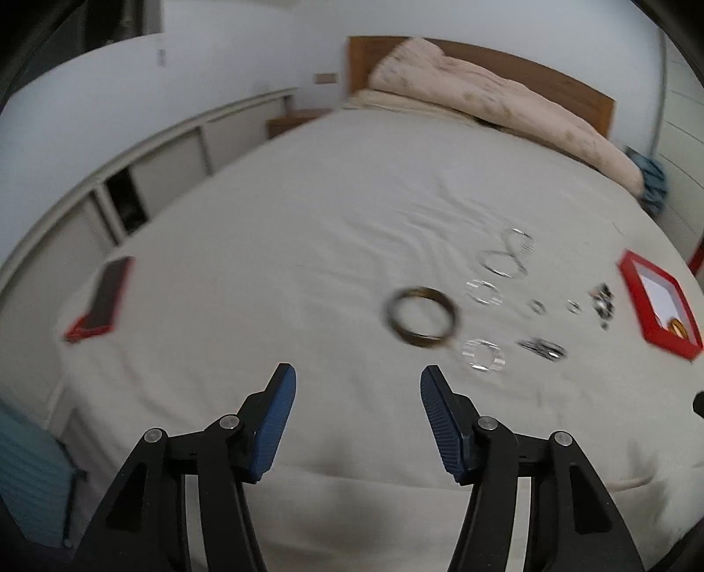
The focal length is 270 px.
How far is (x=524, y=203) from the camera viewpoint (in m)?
0.46

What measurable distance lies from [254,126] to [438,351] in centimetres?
176.7

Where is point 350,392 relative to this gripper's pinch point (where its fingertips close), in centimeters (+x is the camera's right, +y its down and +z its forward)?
(-0.7, 4.0, 8.2)

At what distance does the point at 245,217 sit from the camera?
1.325ft

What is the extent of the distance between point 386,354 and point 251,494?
165 millimetres

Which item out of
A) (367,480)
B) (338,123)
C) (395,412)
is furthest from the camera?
(338,123)

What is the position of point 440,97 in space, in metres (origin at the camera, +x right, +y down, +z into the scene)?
(0.407, -1.015, 1.041)

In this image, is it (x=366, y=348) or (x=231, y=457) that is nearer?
(x=231, y=457)

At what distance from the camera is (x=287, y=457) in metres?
0.17

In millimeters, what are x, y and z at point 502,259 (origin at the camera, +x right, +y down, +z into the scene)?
(195, -55, 331)

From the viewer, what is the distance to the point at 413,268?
314 millimetres

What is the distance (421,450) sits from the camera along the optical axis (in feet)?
0.59

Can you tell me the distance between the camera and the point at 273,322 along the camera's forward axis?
0.851ft

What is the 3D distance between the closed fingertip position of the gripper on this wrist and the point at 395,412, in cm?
9.3

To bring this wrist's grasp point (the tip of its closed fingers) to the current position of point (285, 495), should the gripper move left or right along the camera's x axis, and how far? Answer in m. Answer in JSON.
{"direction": "left", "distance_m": 0.052}

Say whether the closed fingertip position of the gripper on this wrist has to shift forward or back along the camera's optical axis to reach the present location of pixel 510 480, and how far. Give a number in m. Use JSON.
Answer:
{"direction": "back", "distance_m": 0.081}

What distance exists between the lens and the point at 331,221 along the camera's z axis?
385 mm

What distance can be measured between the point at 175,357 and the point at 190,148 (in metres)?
1.30

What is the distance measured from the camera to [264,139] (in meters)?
1.52

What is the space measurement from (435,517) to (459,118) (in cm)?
148.9

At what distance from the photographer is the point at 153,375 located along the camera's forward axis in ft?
0.69

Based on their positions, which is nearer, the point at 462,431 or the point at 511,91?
the point at 462,431

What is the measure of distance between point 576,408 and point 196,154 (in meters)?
1.61

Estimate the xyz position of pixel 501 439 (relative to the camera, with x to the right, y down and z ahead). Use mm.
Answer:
(42, 41, 64)

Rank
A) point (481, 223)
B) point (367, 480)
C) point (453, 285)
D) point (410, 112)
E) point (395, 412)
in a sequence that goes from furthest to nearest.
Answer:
1. point (410, 112)
2. point (481, 223)
3. point (453, 285)
4. point (395, 412)
5. point (367, 480)

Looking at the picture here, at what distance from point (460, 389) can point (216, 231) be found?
398 millimetres

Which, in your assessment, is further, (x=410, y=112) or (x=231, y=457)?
(x=410, y=112)
